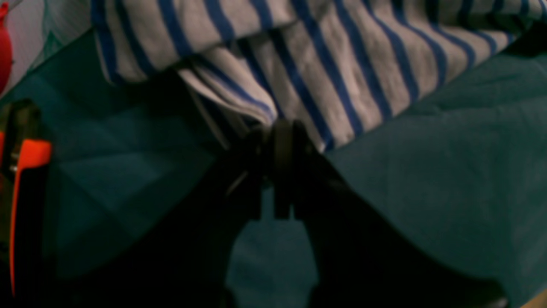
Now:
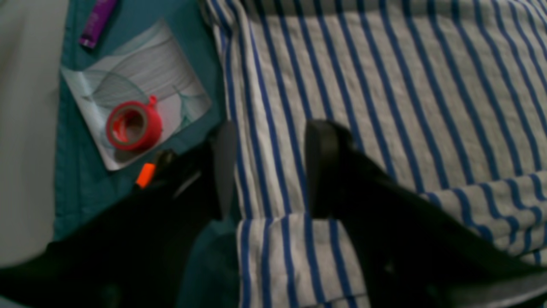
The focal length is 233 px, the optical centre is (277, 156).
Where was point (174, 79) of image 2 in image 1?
out of view
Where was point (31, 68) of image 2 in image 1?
out of view
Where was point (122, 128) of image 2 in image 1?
out of view
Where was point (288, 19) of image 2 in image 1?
out of view
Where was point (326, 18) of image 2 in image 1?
out of view
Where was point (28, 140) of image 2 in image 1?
out of view
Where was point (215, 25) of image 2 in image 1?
out of view
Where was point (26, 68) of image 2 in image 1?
out of view
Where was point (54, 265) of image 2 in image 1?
on the gripper
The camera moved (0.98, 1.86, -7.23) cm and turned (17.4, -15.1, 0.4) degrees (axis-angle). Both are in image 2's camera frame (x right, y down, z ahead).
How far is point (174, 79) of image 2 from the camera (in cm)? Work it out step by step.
Match in image 1: out of view, so can't triangulate
Depth ≈ 23.2 cm
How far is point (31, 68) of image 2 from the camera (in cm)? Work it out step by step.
Match in image 1: out of view, so can't triangulate
Depth ≈ 27.0 cm
